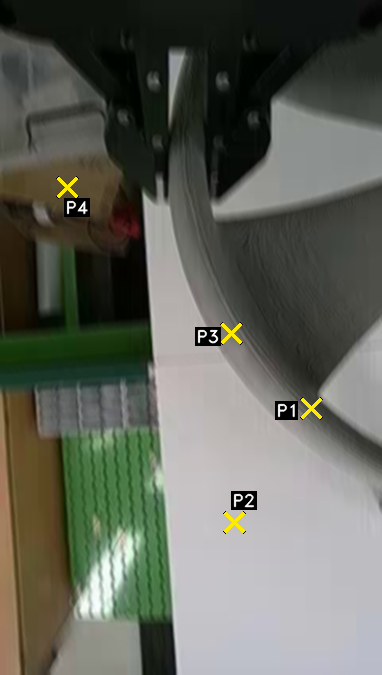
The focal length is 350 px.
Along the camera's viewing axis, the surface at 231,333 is 120 mm out.
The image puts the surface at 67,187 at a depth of 812 mm.
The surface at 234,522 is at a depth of 446 mm.
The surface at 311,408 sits 116 mm from the camera.
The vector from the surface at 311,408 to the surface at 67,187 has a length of 861 mm.
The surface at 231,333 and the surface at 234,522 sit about 408 mm from each other.
